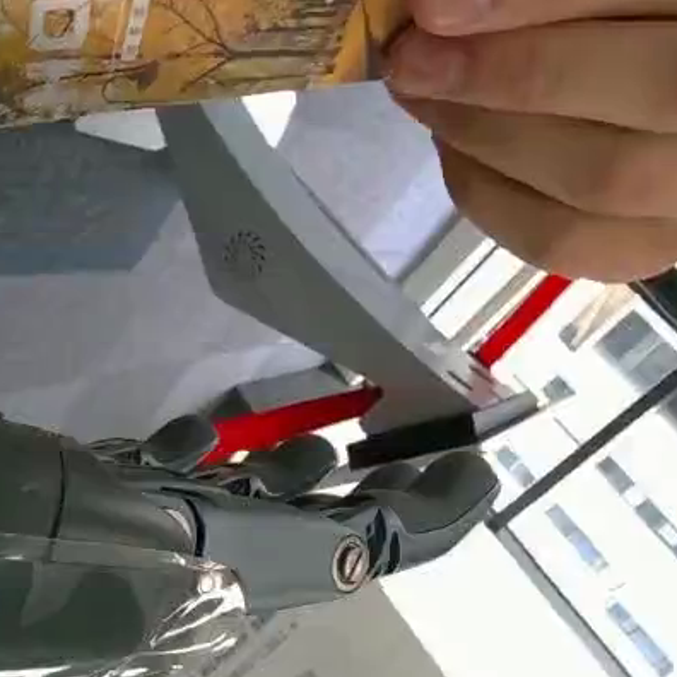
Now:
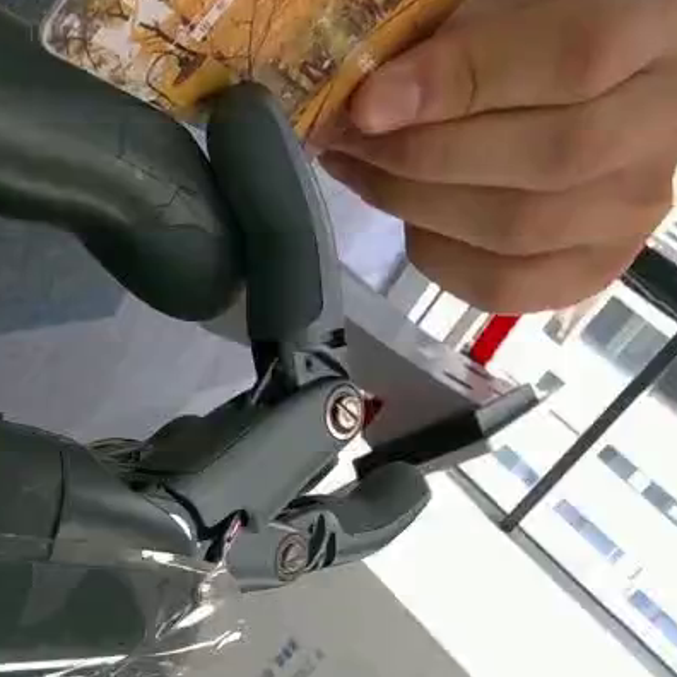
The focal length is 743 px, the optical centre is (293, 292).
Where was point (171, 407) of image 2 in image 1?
[179, 366]
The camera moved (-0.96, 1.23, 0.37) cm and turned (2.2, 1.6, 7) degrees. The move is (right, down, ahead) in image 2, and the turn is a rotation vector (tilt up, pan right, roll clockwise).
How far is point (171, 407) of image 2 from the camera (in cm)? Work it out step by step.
In image 1: (179, 366)
Lens distortion: small
Without the rotation = (179, 366) rotated by (-2.2, -1.6, -7) degrees = (169, 410)
Shift in y = 410 - 407 = 3 px, too small to triangulate
Depth by eye ~ 294.7 cm
